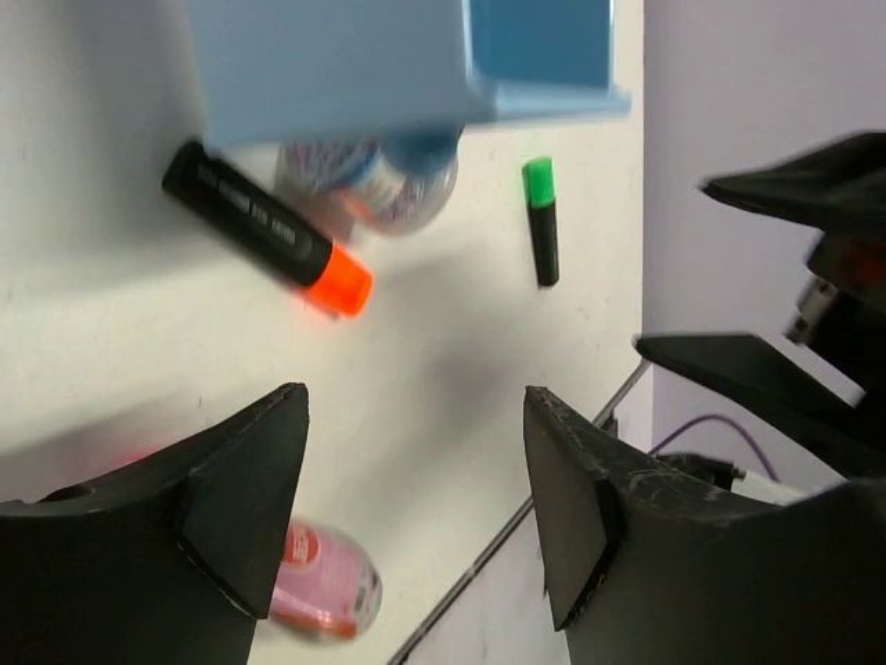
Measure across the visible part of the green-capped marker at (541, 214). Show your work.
True size ≈ 10.5 cm
Endpoints: (536, 159), (548, 286)
Size in pixels = sqrt((548 - 536)^2 + (286 - 159)^2) = 128 px
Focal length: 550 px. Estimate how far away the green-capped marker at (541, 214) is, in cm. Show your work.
Depth = focal length * true size / size in pixels = 550 * 10.5 / 128 = 45.1 cm
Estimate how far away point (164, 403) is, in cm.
20.5
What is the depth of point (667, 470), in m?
0.088
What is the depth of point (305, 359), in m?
0.262
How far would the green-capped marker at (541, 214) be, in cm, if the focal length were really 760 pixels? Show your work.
Depth = focal length * true size / size in pixels = 760 * 10.5 / 128 = 62.3 cm
